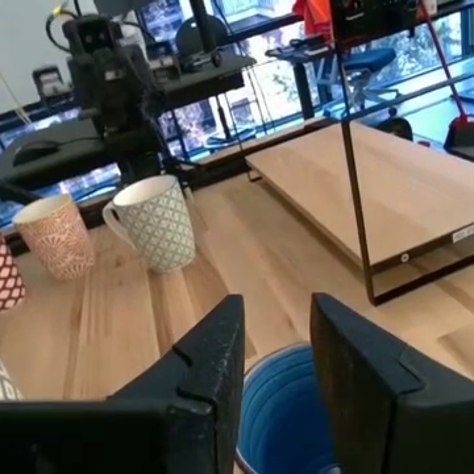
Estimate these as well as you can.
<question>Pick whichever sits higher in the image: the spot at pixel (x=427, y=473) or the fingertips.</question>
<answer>The fingertips.</answer>
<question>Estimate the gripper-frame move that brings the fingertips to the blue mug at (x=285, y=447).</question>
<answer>16 mm right; 147 mm down; 95 mm forward.</answer>
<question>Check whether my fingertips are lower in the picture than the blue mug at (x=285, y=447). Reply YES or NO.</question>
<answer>NO.</answer>
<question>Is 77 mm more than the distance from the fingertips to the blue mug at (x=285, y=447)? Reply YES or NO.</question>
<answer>NO.</answer>
